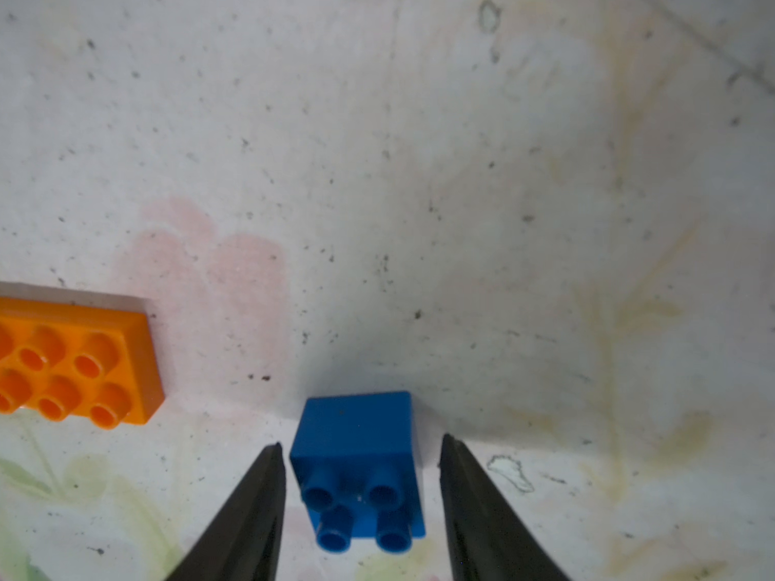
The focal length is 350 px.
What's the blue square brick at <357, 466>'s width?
1.2 inches.

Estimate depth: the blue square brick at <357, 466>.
3.3 inches.

